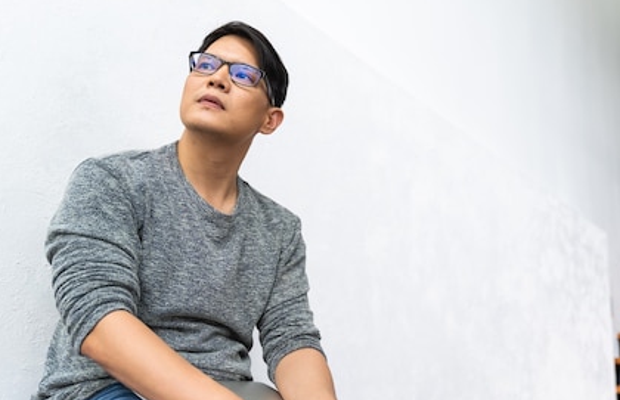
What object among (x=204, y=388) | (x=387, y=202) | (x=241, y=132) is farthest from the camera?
(x=387, y=202)

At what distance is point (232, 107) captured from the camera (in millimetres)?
1218

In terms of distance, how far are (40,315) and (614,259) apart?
4.05 m

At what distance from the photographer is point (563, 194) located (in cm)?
379

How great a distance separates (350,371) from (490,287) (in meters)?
1.01

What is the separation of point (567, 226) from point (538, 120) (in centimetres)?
51

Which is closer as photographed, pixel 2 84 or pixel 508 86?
pixel 2 84

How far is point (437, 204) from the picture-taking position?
2580 millimetres

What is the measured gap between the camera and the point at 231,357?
46.4 inches

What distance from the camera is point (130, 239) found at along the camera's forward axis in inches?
41.8

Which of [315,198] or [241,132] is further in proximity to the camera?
[315,198]

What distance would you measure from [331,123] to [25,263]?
3.34ft

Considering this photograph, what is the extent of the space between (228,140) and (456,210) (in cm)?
160

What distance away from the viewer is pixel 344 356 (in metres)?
2.02

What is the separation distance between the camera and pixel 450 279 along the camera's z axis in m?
2.61

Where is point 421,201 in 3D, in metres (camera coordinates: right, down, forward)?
(0.36, 0.00, 2.49)

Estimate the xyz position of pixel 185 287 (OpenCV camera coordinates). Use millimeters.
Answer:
(-178, 125, 1135)

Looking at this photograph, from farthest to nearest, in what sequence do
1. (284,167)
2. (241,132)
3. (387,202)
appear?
(387,202), (284,167), (241,132)

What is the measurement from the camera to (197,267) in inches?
45.3

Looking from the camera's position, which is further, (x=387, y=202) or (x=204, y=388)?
(x=387, y=202)

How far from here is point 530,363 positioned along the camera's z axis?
10.1 feet

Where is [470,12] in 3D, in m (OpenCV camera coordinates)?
(0.63, -0.73, 3.07)

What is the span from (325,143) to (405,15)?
0.73m
